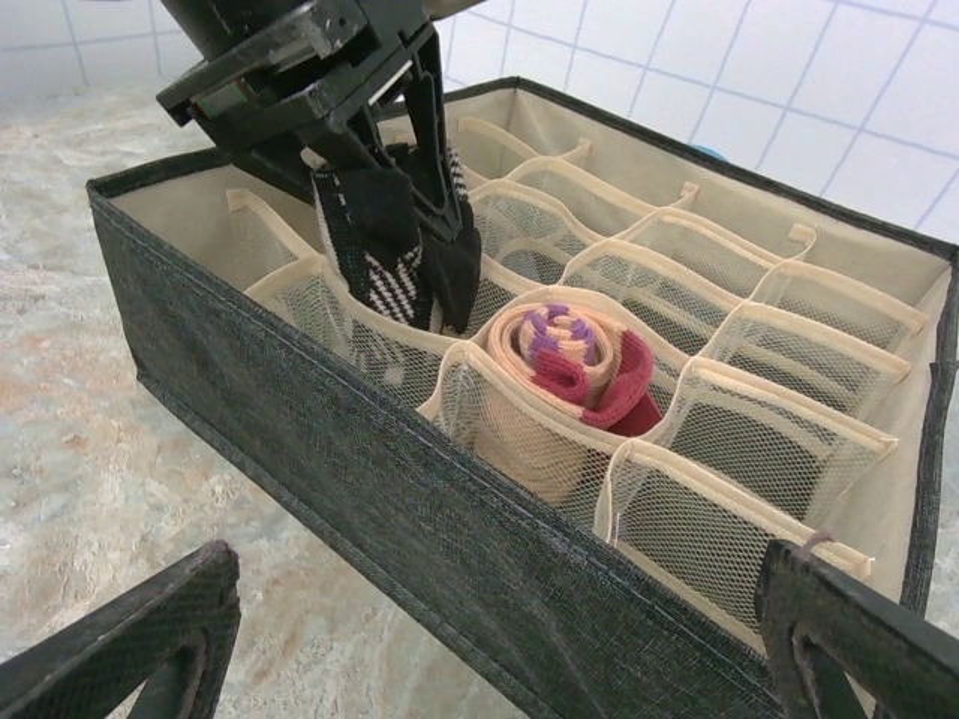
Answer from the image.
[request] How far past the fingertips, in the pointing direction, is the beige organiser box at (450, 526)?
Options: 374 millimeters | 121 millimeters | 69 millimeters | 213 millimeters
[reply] 69 millimeters
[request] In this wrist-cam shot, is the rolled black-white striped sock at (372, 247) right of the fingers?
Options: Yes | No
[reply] No
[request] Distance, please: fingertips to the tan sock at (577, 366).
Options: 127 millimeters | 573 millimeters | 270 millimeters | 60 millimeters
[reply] 127 millimeters
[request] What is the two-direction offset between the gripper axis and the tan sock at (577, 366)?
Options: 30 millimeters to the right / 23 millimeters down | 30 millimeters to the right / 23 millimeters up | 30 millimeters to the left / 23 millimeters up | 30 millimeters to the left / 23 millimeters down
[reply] 30 millimeters to the right / 23 millimeters down
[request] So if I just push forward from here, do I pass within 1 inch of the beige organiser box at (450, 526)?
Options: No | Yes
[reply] No
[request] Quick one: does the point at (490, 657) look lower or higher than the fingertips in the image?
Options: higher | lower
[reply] lower
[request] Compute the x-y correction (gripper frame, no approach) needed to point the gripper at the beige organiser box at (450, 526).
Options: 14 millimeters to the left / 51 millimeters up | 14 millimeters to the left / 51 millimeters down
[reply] 14 millimeters to the left / 51 millimeters down
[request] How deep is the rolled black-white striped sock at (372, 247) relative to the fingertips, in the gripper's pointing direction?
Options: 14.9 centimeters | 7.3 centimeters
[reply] 14.9 centimeters
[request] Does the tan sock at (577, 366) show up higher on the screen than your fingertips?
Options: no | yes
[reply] yes
